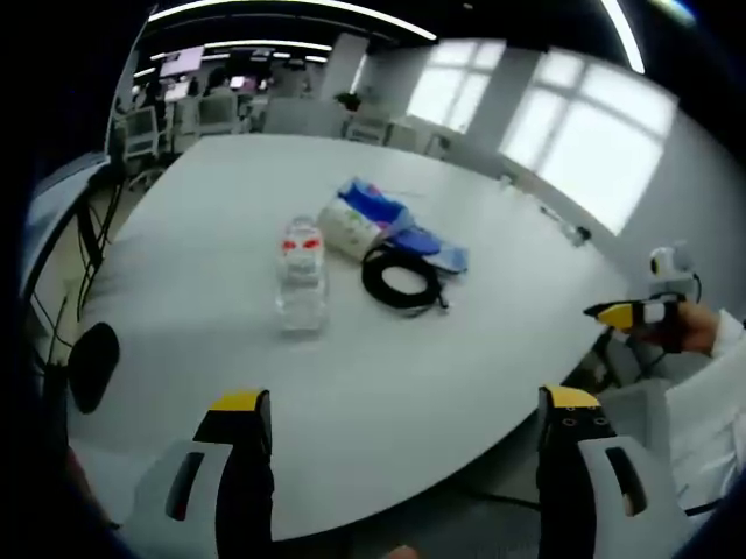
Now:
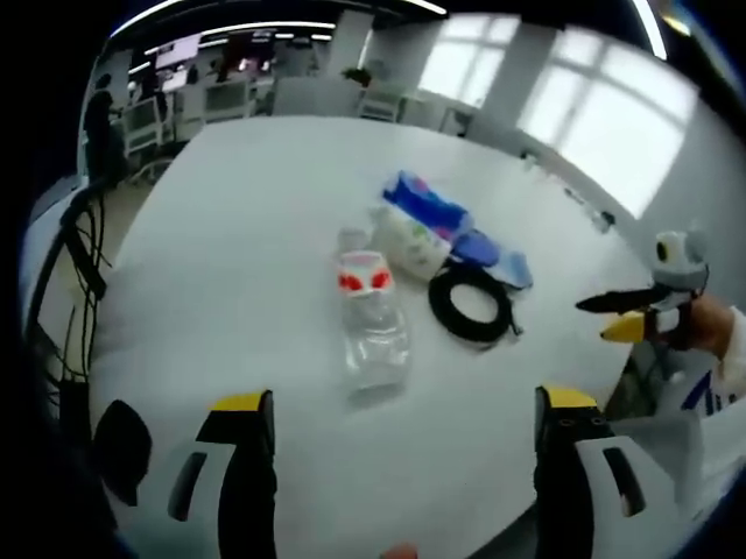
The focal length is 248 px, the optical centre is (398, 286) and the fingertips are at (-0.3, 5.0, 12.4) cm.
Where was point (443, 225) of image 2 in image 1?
[385, 219]
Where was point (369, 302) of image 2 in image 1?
[298, 259]
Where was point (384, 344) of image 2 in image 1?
[307, 296]
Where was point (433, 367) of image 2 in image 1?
[353, 323]
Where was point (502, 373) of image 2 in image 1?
[422, 336]
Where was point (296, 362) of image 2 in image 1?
[240, 307]
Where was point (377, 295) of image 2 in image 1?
[305, 253]
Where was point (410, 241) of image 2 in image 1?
[346, 225]
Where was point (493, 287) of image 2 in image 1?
[426, 269]
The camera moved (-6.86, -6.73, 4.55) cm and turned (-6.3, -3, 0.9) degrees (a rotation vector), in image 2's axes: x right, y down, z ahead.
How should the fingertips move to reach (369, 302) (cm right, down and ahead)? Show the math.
In image 1: (298, 259)
Lens distortion: small
With the camera's turn undone = (298, 259) rotated by (6.3, 3, -0.9) degrees = (311, 233)
Shift in y = 233 - 302 = -69 px
Pixels from centre = 233 - 286 = -53 px
Depth = (focal length * move down - pixels from centre * move ahead) / shift = (248 * (-6.73) - (-53) * 4.55) / (-69) = (-1669.04 - (-241.15)) / (-69) = -1427.89 / (-69) = 20.7 cm
Right of the camera = (x - centre x) * depth / focal length = (369 - 398) * 20.7 / 248 = -2.4 cm
Down from the camera = (y - centre y) * depth / focal length = (302 - 286) * 20.7 / 248 = 1.3 cm
From the fingertips = (right, down, depth) - fingertips = (-2.4, 1.3, 20.7) - (-0.3, 5.0, 12.4) = (-2.1, -3.7, 8.3) cm
Between the fingers? no
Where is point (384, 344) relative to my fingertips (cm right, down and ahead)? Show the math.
In image 1: (307, 296)
Lens distortion: small
With the camera's turn undone = (307, 296) rotated by (6.3, 3, -0.9) degrees = (321, 270)
Shift in y = 270 - 344 = -74 px
Pixels from centre = 270 - 286 = -16 px
Depth = (focal length * move down - pixels from centre * move ahead) / shift = (248 * (-6.73) - (-16) * 4.55) / (-74) = (-1669.04 - (-72.8)) / (-74) = -1596.24 / (-74) = 21.6 cm
Right of the camera = (x - centre x) * depth / focal length = (384 - 398) * 21.6 / 248 = -1.2 cm
Down from the camera = (y - centre y) * depth / focal length = (344 - 286) * 21.6 / 248 = 5.1 cm
From the fingertips = (right, down, depth) - fingertips = (-1.2, 5.1, 21.6) - (-0.3, 5.0, 12.4) = (-0.9, 0.1, 9.2) cm
Between the fingers? no
